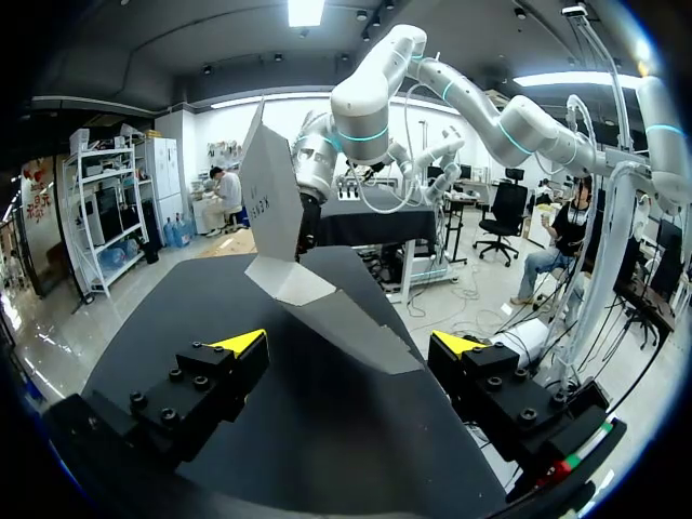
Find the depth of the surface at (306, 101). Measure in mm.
Roughly 4098 mm
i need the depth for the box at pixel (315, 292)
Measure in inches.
Roughly 7.6 in
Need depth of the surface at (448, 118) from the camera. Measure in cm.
Roughly 467.1 cm
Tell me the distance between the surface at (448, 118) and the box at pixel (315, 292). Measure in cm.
Roughly 622.3 cm
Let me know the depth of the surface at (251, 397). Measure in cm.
Roughly 26.5 cm
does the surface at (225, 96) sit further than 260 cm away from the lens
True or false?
True
